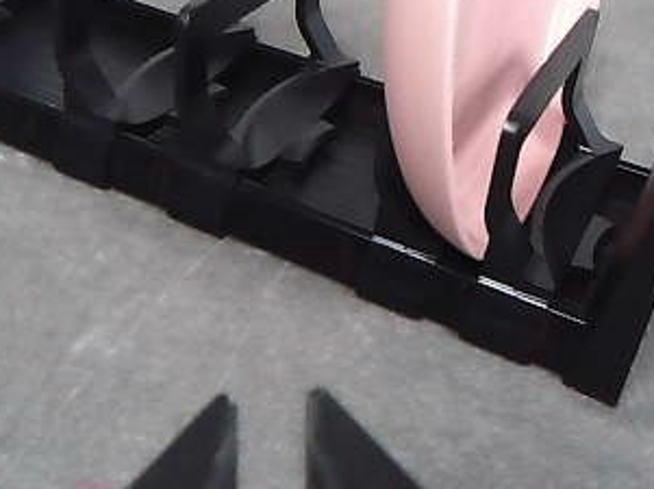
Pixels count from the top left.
For this photo, is the spot at pixel x=579, y=127 or the spot at pixel x=268, y=379 closer to the camera? Answer in JSON.
Answer: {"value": "spot at pixel x=268, y=379"}
How far would I have to move to get from the spot at pixel x=29, y=205 to the rack near x=207, y=151 in a straight line in mm? Answer in JSON.
Answer: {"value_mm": 68}
What is the depth value of the spot at pixel x=207, y=27 in mm? Answer in JSON.
Answer: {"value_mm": 330}
Camera-to-rack near x=207, y=151 range in mm? Answer in JSON.
Answer: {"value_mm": 343}
Roughly how far is the spot at pixel x=24, y=114 from the spot at pixel x=579, y=127 in the actual scene in mm? Answer in JSON.
Answer: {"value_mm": 209}
Please report the distance between the lens and the spot at pixel x=29, y=205. I need it in mm. Answer in JSON.
Answer: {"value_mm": 347}
